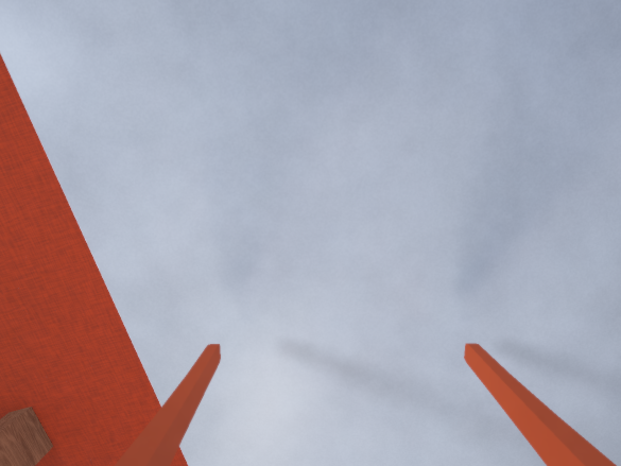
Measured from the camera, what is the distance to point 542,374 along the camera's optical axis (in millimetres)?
122

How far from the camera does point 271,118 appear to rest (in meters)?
0.10

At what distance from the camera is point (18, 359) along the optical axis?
1003mm

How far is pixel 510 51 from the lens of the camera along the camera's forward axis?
0.10 m

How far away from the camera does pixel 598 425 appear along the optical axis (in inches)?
4.99

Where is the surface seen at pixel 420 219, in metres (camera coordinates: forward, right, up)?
(0.110, 0.041, 0.005)

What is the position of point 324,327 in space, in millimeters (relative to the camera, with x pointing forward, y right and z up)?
(120, 6, -38)

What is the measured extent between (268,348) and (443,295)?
7.4 centimetres

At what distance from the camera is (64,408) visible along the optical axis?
40.93 inches

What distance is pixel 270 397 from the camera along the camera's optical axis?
12.7 centimetres

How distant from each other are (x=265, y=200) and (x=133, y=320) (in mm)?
73

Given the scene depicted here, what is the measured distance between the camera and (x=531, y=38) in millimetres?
96

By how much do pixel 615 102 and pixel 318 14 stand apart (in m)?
0.11

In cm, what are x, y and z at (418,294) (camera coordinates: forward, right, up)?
(11.6, 4.3, -2.4)

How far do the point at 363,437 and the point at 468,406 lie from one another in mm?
47

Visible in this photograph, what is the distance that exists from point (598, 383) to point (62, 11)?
24.6 cm

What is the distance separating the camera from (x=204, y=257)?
0.12 meters

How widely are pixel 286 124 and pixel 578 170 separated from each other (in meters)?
0.11
